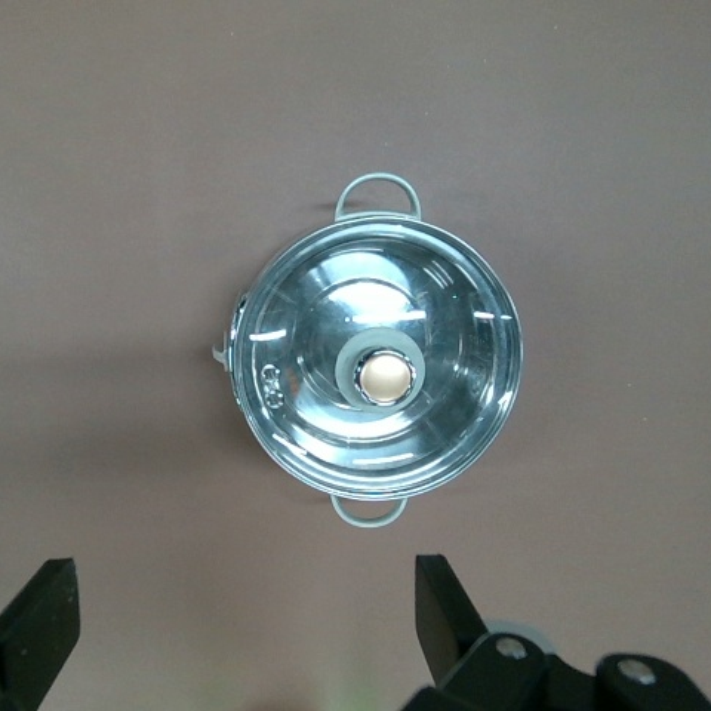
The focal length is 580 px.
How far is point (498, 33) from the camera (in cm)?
55.1
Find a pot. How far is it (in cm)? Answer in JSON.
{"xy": [372, 351], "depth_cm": 43.0}
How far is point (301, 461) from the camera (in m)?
0.494
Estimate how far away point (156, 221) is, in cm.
58.7
